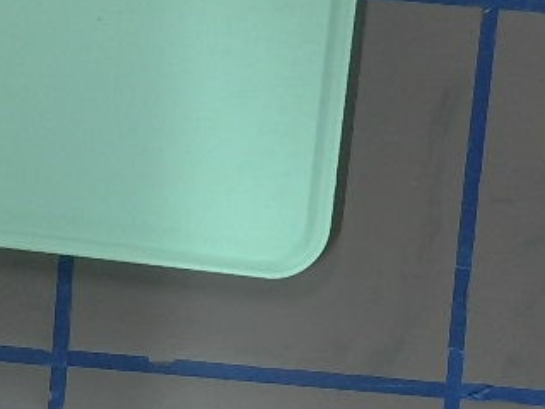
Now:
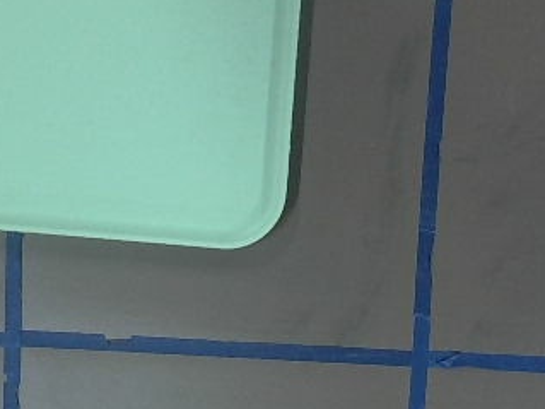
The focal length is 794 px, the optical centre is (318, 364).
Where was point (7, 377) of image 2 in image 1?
[52, 395]
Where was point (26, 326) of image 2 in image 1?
[73, 346]
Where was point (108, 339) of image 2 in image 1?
[152, 362]
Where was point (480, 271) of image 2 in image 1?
[514, 308]
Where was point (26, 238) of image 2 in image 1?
[77, 262]
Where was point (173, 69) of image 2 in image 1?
[226, 106]
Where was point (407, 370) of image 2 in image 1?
[440, 401]
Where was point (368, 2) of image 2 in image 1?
[413, 49]
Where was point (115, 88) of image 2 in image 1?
[169, 122]
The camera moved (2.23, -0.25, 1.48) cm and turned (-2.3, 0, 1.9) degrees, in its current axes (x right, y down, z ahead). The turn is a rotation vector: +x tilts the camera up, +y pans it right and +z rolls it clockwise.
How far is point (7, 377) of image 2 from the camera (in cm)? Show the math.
In image 1: (52, 395)
Lens distortion: small
With the camera's turn undone = (52, 395) rotated by (2.3, 0, -1.9) degrees = (53, 372)
Parallax in x = 53 − 7 = 46 px
Pixels from centre = 53 − 318 = -265 px
Depth = (focal length × move right − pixels from centre × move ahead) / parallax = (794 × 2.23 − (-265) × 1.48) / 46 = (1770.62 − (-392.2)) / 46 = 2162.82 / 46 = 47.0 cm
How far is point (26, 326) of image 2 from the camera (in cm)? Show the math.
In image 1: (73, 346)
Lens distortion: small
With the camera's turn undone = (73, 346) rotated by (2.3, 0, -1.9) degrees = (72, 322)
Parallax in x = 72 − 26 = 46 px
Pixels from centre = 72 − 318 = -246 px
Depth = (focal length × move right − pixels from centre × move ahead) / parallax = (794 × 2.23 − (-246) × 1.48) / 46 = (1770.62 − (-364.08)) / 46 = 2134.7 / 46 = 46.4 cm
